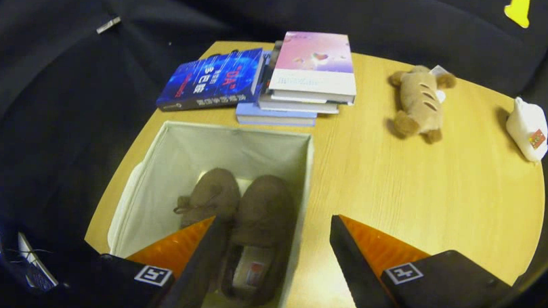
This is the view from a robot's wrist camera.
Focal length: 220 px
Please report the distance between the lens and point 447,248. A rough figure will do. 277 mm.
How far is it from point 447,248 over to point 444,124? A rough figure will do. 324 mm.
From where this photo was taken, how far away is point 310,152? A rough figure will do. 230 mm.
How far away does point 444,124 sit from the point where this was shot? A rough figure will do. 413 mm.
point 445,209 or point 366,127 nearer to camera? Point 445,209.
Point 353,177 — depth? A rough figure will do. 389 mm.
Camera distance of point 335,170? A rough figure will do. 400 mm.
